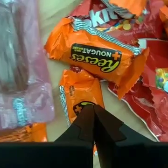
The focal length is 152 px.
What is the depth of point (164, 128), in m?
0.10
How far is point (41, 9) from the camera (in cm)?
11.6
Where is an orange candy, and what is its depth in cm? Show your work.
Pixel: (79, 91)
Opposite edges: (60, 99), (100, 85)
Span in pixels = √((100 - 60)² + (99 - 85)²) = 42 px
True span ≈ 3.2 cm
Distance = focal length × true span / span in pixels = 152 × 3.2 / 42 = 11.6 cm
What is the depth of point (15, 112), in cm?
11.2
